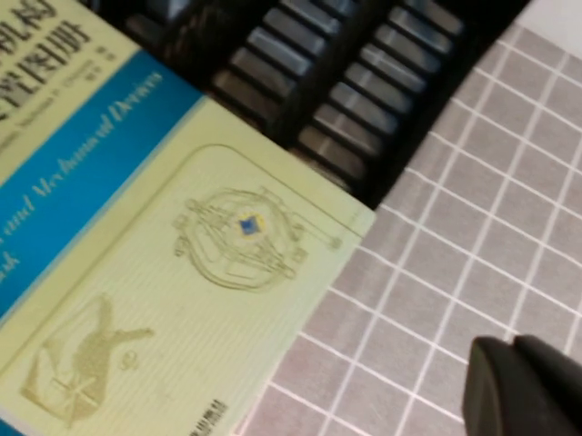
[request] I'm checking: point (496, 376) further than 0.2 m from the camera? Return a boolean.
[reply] False
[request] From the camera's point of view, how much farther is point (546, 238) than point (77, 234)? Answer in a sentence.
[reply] The distance from the camera to point (546, 238) exceeds that to point (77, 234) by 0.181 m.
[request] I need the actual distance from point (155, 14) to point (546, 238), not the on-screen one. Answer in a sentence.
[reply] Point (155, 14) and point (546, 238) are 0.344 m apart.
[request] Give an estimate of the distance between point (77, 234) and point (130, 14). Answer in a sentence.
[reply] The distance of point (77, 234) from point (130, 14) is about 0.230 m.
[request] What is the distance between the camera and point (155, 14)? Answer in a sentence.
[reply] Point (155, 14) appears at a camera distance of 0.419 m.
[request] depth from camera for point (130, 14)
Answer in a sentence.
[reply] The z-distance from the camera to point (130, 14) is 0.411 m.
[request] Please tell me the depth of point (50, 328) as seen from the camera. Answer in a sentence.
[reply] Point (50, 328) lies at roughly 0.236 m from the camera.
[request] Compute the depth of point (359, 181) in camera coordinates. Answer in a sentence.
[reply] From the lens, point (359, 181) is about 0.411 m away.
